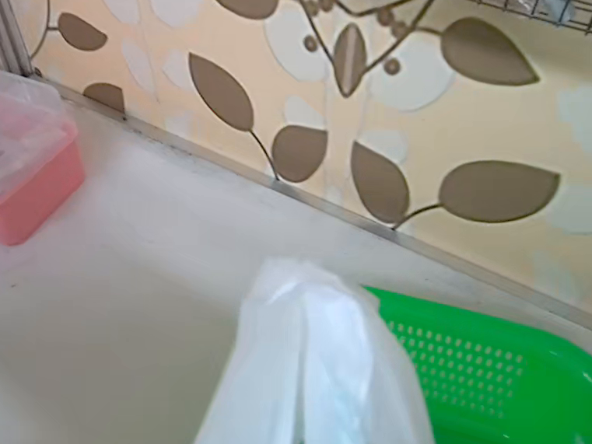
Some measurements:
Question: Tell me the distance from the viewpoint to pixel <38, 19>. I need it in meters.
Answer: 0.680 meters

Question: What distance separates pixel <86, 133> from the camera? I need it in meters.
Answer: 0.746 meters

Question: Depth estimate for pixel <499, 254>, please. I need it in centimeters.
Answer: 60.0 centimeters

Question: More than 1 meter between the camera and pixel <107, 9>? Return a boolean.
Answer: false

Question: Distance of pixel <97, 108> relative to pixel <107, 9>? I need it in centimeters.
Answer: 17.0 centimeters

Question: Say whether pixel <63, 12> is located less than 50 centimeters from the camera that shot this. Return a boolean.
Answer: false

